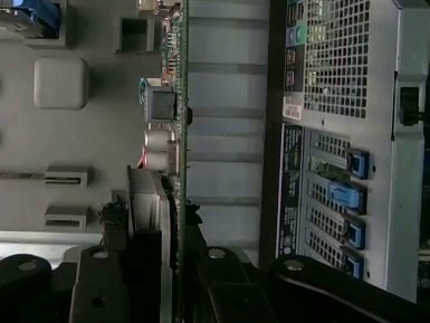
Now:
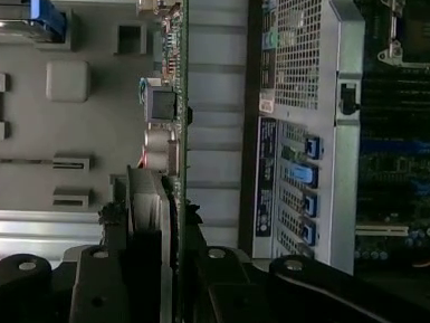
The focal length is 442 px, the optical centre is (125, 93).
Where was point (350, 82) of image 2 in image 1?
[412, 85]
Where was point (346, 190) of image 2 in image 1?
[407, 220]
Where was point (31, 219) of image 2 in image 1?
[21, 240]
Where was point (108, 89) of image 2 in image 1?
[110, 94]
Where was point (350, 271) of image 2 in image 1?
hidden
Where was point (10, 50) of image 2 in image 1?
out of view
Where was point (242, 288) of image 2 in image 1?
on the gripper
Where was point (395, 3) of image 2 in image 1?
out of view
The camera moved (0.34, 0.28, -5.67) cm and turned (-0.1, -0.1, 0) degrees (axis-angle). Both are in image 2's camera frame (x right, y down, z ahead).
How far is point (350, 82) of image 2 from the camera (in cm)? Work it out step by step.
Same point in image 1: (412, 85)
Lens distortion: too large to triangulate
Estimated depth ≈ 28.1 cm
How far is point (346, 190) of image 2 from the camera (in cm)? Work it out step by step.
Same point in image 1: (407, 220)
Lens distortion: small
With the camera's turn undone = (407, 220) rotated by (0.1, 0.1, 0) degrees = (408, 219)
Disparity in x = 408 − 346 = 62 px
Pixels from centre = 408 − 125 = 283 px
Depth = (focal length × move right − pixels from centre × move ahead) / disparity = (442 × 0.34 − 283 × (-5.67)) / 62 = (150.28 − (-1604.61)) / 62 = 1754.89 / 62 = 28.3 cm
